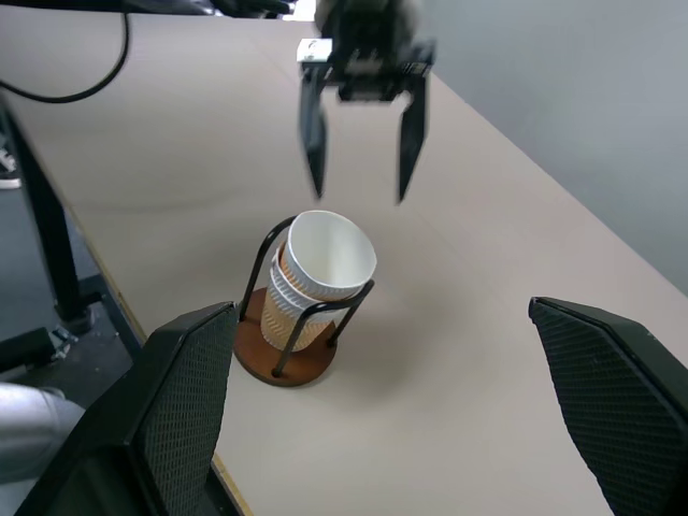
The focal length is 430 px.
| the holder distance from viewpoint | 37.0 cm |
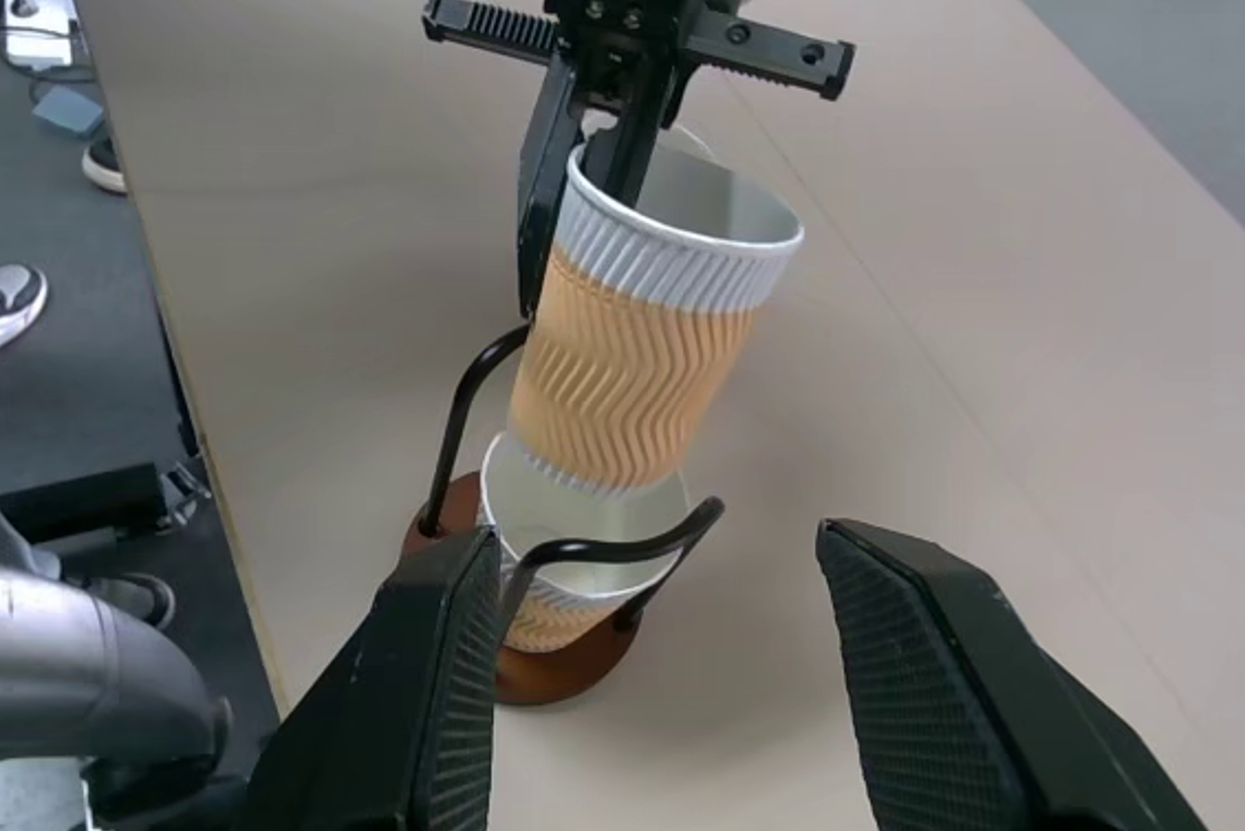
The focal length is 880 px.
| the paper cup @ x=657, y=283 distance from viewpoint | 21.2 cm |
